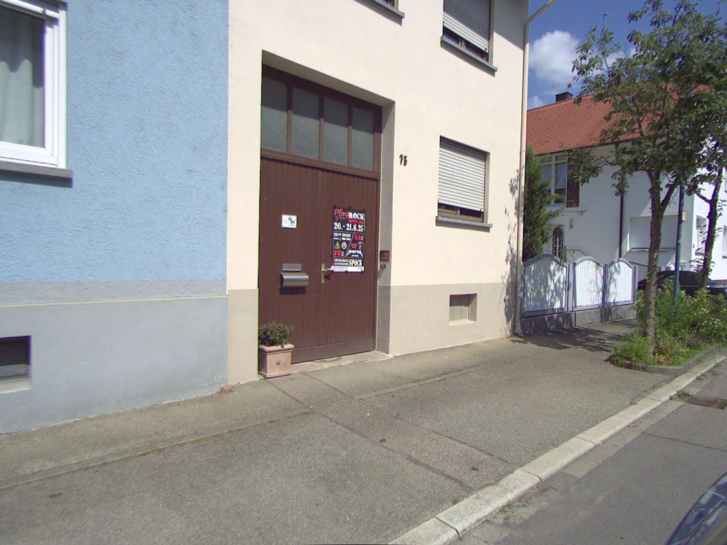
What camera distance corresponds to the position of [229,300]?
4.71 meters

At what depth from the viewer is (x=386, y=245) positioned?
6.55m

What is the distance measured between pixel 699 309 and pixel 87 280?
10.2 metres

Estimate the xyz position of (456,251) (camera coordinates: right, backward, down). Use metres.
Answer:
(1.54, -7.48, -0.34)

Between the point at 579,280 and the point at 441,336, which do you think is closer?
the point at 441,336

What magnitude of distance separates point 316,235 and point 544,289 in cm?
602

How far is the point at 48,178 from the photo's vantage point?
3.61 m

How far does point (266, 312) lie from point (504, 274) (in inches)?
195

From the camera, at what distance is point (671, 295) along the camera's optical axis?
29.6 feet

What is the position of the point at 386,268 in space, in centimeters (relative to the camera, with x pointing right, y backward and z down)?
(34, -655, -6)

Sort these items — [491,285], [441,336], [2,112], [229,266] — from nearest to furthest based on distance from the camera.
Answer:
[2,112], [229,266], [441,336], [491,285]

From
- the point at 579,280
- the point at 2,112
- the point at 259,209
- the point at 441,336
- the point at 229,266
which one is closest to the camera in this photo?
the point at 2,112

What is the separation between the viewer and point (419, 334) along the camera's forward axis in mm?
6878

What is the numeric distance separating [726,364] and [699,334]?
0.88 m

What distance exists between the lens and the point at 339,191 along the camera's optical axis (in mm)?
6055

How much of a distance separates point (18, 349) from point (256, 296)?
2.22m

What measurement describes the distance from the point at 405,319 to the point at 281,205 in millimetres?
2499

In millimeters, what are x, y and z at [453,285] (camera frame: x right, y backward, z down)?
(1487, -7458, 215)

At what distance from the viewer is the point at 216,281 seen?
461cm

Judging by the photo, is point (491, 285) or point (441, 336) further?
point (491, 285)

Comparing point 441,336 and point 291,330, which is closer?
point 291,330

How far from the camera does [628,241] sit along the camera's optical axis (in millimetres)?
18015

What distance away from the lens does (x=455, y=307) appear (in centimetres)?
770
